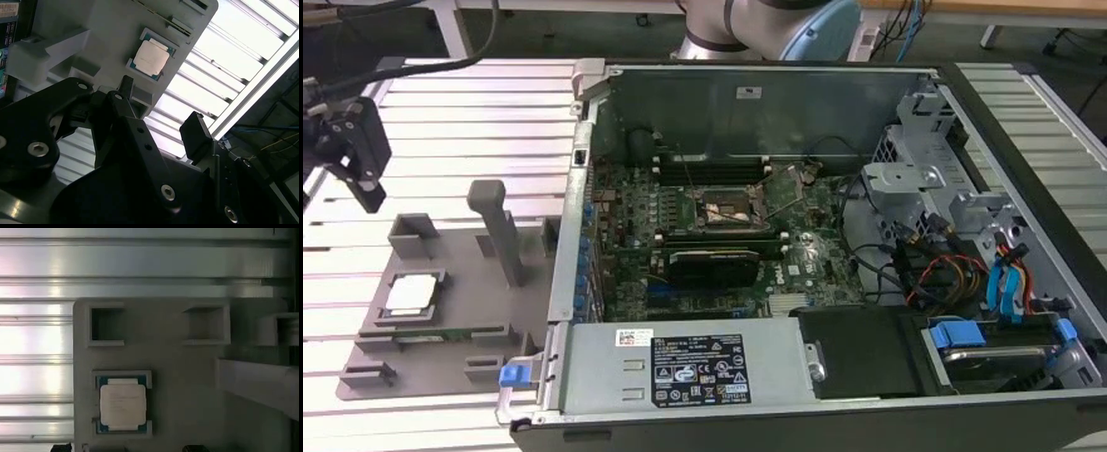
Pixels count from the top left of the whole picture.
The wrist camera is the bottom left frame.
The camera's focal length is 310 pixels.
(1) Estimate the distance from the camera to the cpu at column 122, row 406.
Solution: ~28.8 centimeters
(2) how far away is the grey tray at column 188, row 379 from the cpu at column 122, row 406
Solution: ~7.2 centimeters
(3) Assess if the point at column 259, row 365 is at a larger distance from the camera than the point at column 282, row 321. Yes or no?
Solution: no
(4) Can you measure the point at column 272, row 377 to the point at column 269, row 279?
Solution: ~15.3 centimeters
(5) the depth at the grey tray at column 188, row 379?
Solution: ~31.3 centimeters
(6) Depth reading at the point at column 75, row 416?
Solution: ~29.6 centimeters
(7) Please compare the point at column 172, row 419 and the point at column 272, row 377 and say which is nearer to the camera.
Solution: the point at column 272, row 377
